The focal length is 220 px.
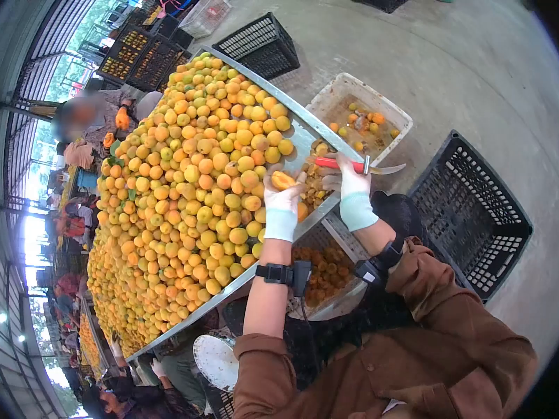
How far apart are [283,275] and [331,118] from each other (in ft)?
2.62

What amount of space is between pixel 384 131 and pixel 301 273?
741 millimetres

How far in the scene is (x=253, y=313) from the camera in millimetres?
361

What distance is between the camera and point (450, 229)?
25.10 inches

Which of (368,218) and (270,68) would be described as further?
(270,68)

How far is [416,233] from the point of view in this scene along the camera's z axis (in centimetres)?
35.4

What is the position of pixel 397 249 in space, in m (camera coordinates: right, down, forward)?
(0.204, 0.070, 0.327)

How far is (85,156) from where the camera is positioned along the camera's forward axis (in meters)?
1.87

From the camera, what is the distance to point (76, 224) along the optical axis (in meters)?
1.21

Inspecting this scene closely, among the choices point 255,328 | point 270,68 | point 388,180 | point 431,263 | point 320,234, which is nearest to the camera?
point 431,263

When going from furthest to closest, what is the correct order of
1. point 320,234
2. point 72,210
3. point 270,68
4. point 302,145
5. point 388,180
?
point 72,210, point 270,68, point 320,234, point 388,180, point 302,145

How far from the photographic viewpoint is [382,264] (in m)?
0.34

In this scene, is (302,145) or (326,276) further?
(326,276)

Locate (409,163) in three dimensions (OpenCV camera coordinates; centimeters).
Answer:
(52.9, -17.7, 73.8)

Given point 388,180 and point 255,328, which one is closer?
point 255,328

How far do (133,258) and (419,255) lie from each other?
81.5cm

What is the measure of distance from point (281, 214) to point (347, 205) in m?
0.12

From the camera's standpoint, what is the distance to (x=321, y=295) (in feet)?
2.70

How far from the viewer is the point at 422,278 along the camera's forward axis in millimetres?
297

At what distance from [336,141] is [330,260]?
1.748 feet

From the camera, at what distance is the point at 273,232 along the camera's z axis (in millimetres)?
396

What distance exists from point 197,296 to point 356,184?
0.55 m

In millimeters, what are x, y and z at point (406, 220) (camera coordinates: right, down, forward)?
(239, 23, 354)
